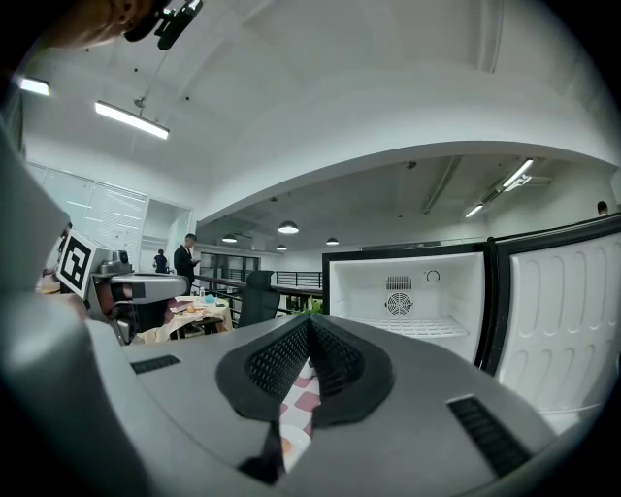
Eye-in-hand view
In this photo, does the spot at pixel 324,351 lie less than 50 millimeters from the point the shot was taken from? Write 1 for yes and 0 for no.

0

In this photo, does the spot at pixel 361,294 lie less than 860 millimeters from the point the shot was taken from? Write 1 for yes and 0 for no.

1

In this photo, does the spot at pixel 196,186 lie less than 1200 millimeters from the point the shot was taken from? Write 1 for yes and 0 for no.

0

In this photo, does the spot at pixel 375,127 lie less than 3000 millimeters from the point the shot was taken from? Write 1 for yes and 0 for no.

1

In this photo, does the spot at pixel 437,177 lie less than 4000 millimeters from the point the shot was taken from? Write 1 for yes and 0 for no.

1

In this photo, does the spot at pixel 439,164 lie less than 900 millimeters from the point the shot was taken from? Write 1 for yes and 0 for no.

0

